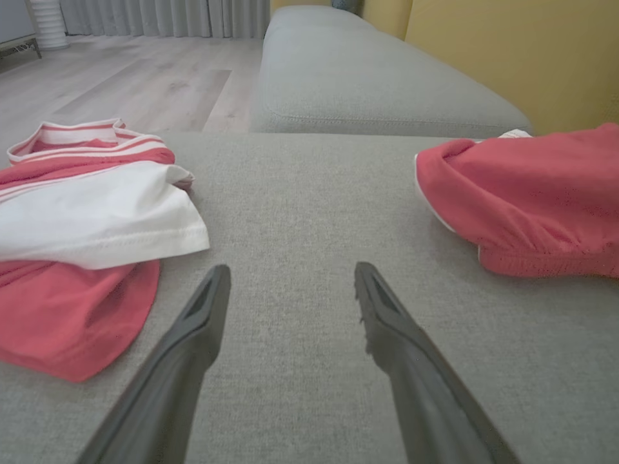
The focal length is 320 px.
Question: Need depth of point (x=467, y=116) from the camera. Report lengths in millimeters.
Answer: Around 601 mm.

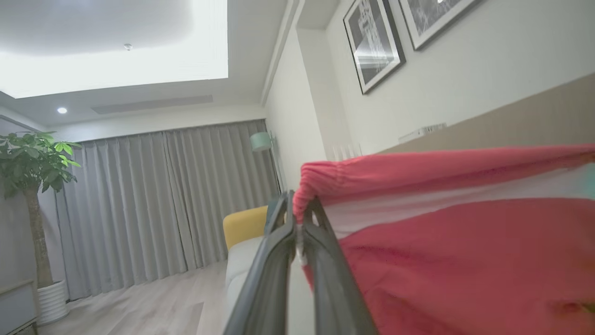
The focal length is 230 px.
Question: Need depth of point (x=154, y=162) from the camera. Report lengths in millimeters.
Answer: Around 3274 mm.

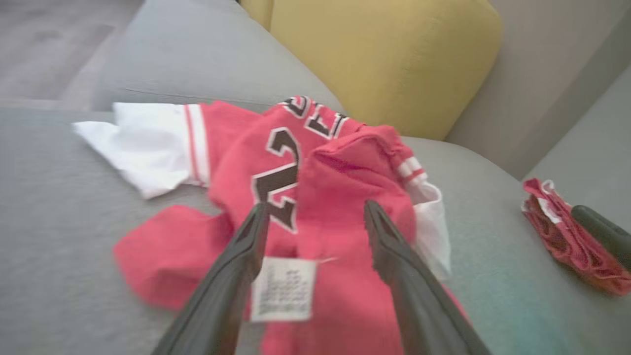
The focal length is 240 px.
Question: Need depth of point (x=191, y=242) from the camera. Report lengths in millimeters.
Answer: Around 140 mm.

